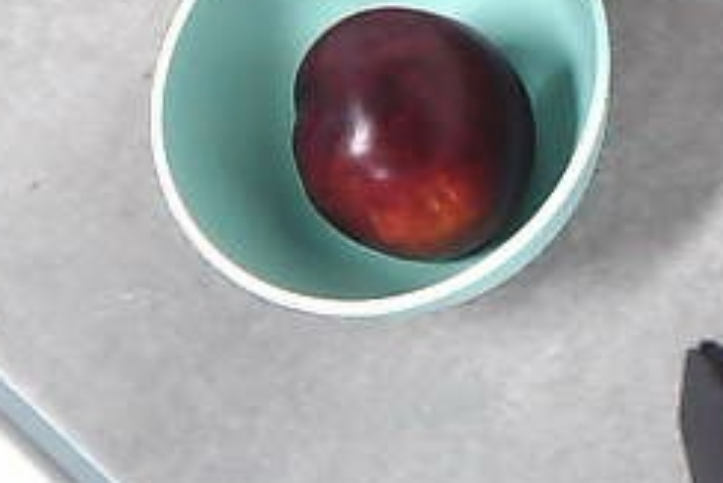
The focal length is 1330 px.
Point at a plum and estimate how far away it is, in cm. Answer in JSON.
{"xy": [410, 128], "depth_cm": 31.7}
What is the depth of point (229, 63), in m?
0.360
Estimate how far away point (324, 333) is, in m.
0.367
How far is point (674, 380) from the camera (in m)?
0.328
